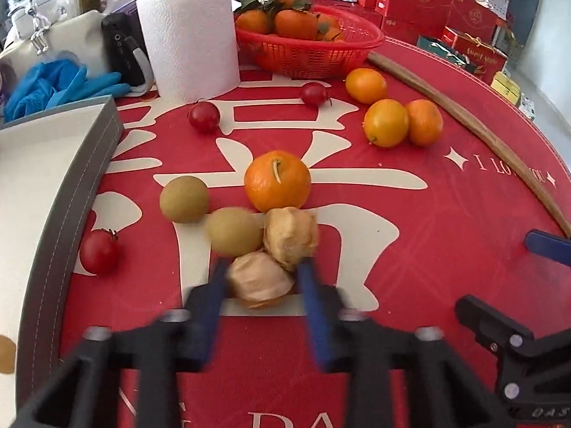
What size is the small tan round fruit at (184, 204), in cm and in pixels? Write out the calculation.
Real size ≈ 2.5 cm
Endpoints: (184, 176), (184, 223)
Size in the image = 223 - 176 = 47 px
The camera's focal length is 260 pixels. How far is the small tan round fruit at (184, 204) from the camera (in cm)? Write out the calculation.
Depth = focal length × real size / size in the image = 260 × 2.5 / 47 = 13.8 cm
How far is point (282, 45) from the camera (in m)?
0.19
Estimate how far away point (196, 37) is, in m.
0.17
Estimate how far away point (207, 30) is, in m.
0.17
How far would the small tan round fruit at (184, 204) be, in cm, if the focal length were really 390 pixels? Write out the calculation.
Depth = focal length × real size / size in the image = 390 × 2.5 / 47 = 20.7 cm
